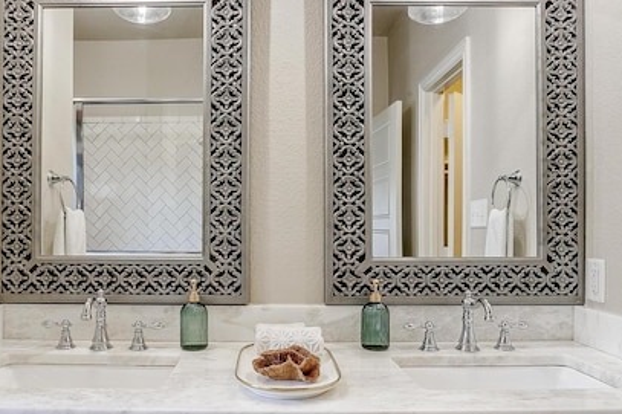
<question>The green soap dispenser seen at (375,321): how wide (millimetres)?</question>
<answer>around 63 millimetres</answer>
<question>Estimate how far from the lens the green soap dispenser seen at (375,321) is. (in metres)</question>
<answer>around 1.66 metres</answer>
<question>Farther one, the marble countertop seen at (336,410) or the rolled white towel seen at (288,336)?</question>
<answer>the rolled white towel</answer>
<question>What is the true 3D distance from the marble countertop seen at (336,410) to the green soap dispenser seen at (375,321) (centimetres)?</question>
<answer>around 48 centimetres</answer>
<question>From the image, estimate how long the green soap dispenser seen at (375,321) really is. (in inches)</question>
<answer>around 7 inches</answer>
